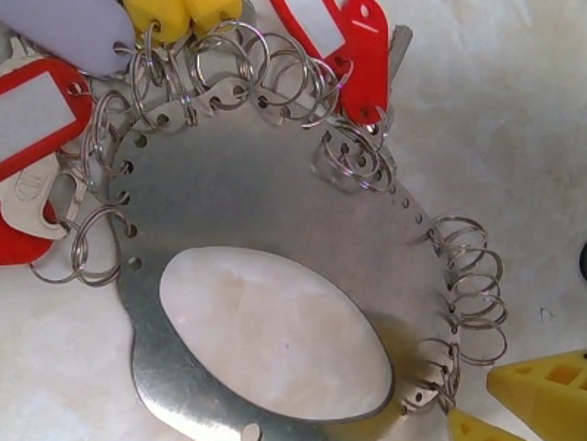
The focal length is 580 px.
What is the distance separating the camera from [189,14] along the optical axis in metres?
0.177

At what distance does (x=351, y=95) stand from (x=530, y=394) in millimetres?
134

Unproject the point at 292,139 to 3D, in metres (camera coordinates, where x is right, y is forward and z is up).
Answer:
(-0.001, 0.204, 0.028)

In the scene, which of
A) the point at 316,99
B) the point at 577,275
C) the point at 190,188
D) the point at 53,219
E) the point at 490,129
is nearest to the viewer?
the point at 53,219

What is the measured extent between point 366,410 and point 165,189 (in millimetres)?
121

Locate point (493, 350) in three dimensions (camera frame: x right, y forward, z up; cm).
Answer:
(9.3, 28.1, -6.1)

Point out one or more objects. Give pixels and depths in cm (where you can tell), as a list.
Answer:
- pale marbled tabletop (555, 75): 31.1 cm
- large grey metal keyring (245, 199)

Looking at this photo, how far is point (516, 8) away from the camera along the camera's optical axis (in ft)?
0.953

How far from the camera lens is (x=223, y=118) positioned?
18.9 centimetres

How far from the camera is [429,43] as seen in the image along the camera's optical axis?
25.3 cm

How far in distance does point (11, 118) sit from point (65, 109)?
0.014m

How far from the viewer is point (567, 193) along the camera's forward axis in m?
0.320

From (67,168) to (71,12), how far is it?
4.3 centimetres

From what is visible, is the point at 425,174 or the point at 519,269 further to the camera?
the point at 519,269

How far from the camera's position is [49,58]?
0.154m

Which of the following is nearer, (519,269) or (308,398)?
(308,398)

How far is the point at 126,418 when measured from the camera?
167 millimetres

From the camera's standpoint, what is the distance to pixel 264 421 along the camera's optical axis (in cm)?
19.9
